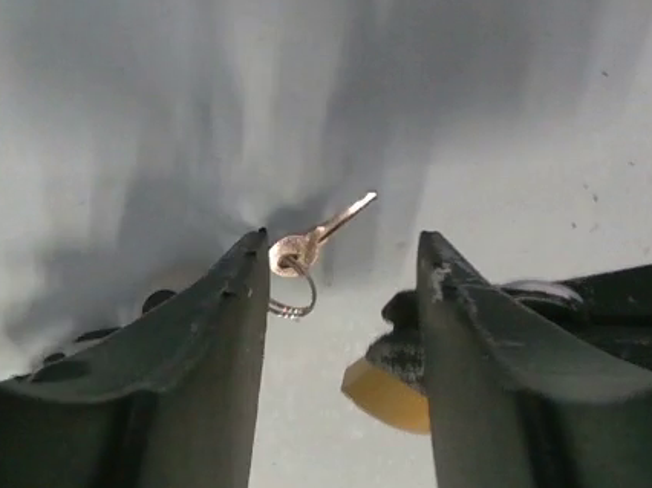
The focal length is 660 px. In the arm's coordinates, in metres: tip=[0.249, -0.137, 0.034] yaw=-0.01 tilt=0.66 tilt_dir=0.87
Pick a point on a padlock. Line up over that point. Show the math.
Padlock: at (381, 398)
Spot straight below the gripper: (293, 201)
Error right in the image ≈ 0.010 m
Error up in the image ≈ -0.046 m
Image right, in the arm's axes = (cos(yaw), sin(yaw)) = (cos(-0.01), sin(-0.01)) = (1.000, -0.010)
Image up, in the arm's axes = (-sin(yaw), cos(yaw)) = (0.010, 1.000)
Move = error right × image right + error up × image up = 0.010 × (1.000, -0.010) + (-0.046) × (0.010, 1.000) = (0.010, -0.046) m
Target = tip + move = (0.249, -0.137) + (0.010, -0.046) = (0.259, -0.183) m
Length of the move = √(0.010² + (-0.046)²) = 0.047 m
Lined up before moving (within 0.02 m)? 0.047 ≥ 0.02, so no
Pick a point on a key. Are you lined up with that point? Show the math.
Key: at (323, 234)
Spot straight below the gripper: (293, 201)
Error right in the image ≈ 0.008 m
Error up in the image ≈ -0.012 m
Image right, in the arm's axes = (cos(yaw), sin(yaw)) = (cos(-0.01), sin(-0.01)) = (1.000, -0.010)
Image up, in the arm's axes = (-sin(yaw), cos(yaw)) = (0.010, 1.000)
Move = error right × image right + error up × image up = 0.008 × (1.000, -0.010) + (-0.012) × (0.010, 1.000) = (0.008, -0.012) m
Target = tip + move = (0.249, -0.137) + (0.008, -0.012) = (0.257, -0.149) m
Length of the move = √(0.008² + (-0.012)²) = 0.014 m
Lined up (within 0.02 m)? 0.014 < 0.02, so yes
